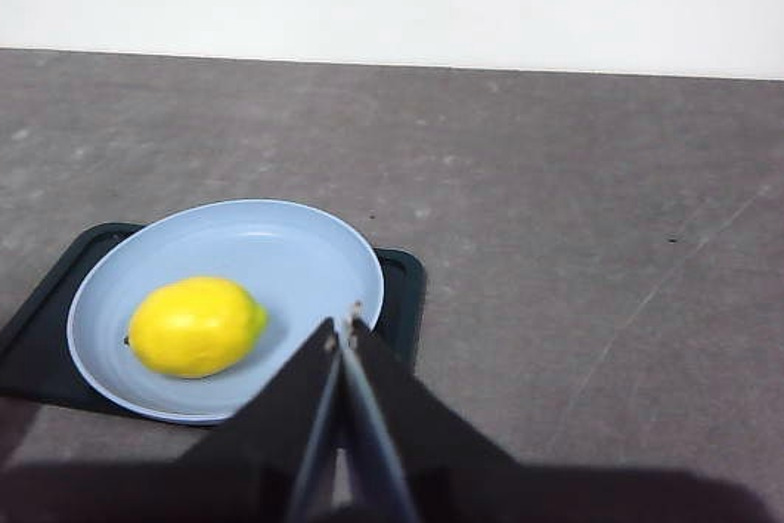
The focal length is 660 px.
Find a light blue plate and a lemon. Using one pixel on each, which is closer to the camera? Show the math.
Light blue plate: at (306, 266), depth ≈ 47.8 cm
Lemon: at (198, 325), depth ≈ 37.8 cm
Depths: 37.8 < 47.8
Answer: lemon
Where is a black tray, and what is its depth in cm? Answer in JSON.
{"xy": [27, 364], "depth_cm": 42.6}
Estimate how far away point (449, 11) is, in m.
0.73
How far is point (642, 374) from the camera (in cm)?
40.7
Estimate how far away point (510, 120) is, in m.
0.66
